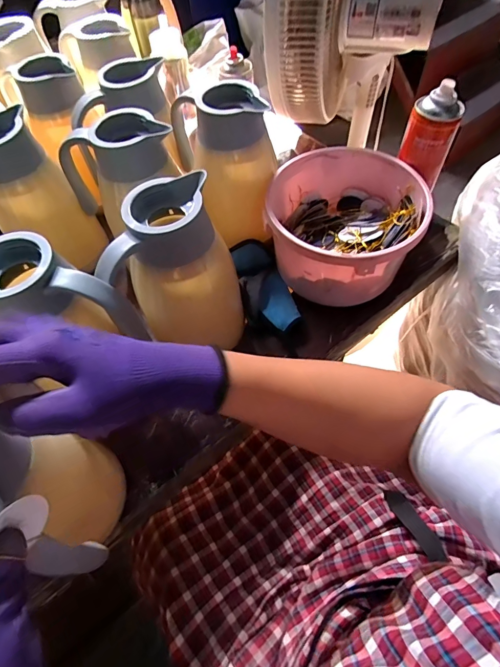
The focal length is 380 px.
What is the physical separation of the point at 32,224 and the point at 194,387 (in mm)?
473

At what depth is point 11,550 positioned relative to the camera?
0.760ft

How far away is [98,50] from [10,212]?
348mm

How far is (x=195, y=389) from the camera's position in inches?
10.31

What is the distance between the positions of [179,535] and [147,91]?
659mm

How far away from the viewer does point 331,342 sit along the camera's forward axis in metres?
0.563

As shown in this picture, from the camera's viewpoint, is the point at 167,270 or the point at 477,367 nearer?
the point at 167,270

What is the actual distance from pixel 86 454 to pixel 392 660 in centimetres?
30.7

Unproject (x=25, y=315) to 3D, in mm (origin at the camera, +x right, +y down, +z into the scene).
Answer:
(-221, -18, 376)

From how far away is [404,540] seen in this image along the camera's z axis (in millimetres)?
469

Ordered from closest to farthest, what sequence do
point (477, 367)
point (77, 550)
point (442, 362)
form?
point (77, 550) → point (477, 367) → point (442, 362)

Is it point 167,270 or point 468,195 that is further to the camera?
point 468,195

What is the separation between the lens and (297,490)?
554 mm

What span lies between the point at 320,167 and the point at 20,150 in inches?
17.23

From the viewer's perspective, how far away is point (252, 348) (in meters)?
0.565

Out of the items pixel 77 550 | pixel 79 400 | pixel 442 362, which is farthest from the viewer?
pixel 442 362

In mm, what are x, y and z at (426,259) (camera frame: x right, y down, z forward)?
(292, -122, 635)

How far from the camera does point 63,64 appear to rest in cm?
60.0

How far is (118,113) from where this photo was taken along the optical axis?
50.2 centimetres

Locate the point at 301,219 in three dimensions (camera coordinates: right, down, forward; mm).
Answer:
(87, -194, 653)

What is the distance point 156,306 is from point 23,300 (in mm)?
145

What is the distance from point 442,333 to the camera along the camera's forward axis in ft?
2.036

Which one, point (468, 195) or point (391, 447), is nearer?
point (391, 447)
